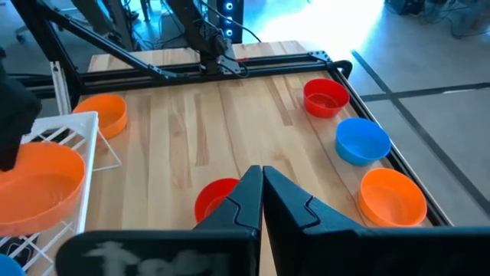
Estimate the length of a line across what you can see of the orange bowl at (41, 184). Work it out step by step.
Actual size ~ 11.0 cm
Edge pixels: (42, 142), (42, 230)
Size in the image = 230 - 142 = 88 px
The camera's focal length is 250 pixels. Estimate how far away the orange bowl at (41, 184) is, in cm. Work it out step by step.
Depth = focal length * actual size / size in the image = 250 * 11.0 / 88 = 31.2 cm
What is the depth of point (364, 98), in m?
2.082
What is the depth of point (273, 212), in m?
0.088
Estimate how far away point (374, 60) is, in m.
2.458
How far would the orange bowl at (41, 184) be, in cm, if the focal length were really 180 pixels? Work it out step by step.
Depth = focal length * actual size / size in the image = 180 * 11.0 / 88 = 22.5 cm
